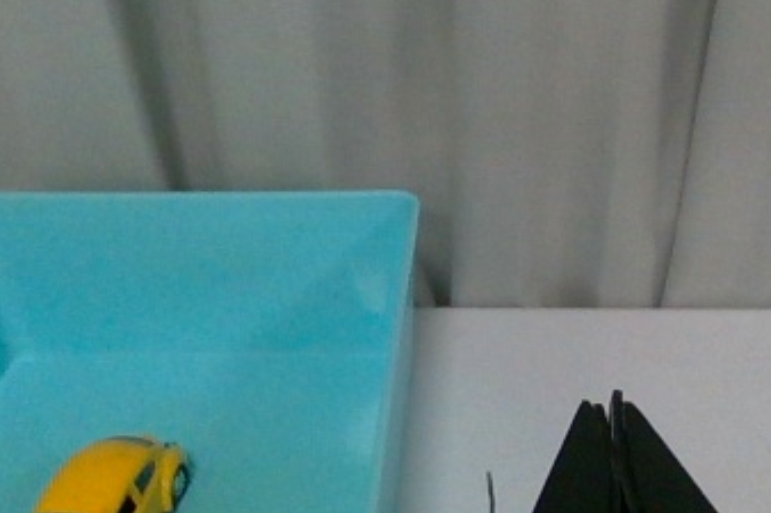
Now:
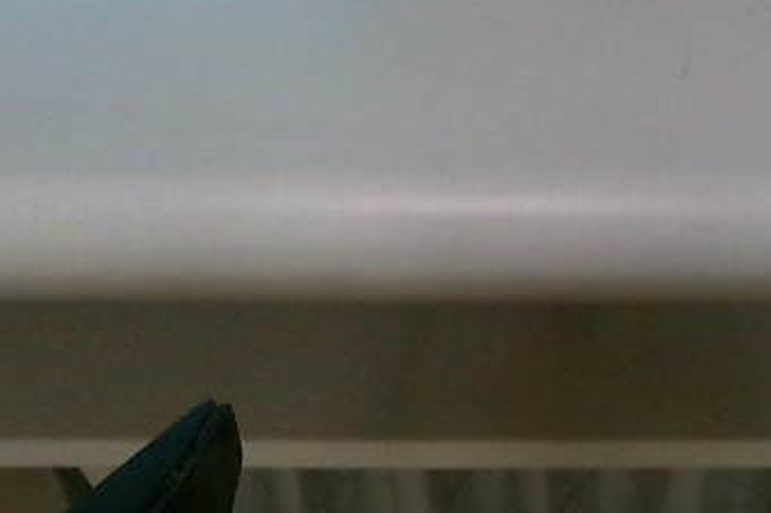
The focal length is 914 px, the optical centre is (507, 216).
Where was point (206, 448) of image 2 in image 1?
on the gripper
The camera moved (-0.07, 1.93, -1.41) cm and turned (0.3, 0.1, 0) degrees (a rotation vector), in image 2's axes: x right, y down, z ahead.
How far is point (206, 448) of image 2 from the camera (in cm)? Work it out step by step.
Same point in image 1: it moves with the camera, so can't triangulate
Depth by eye: about 9.0 cm
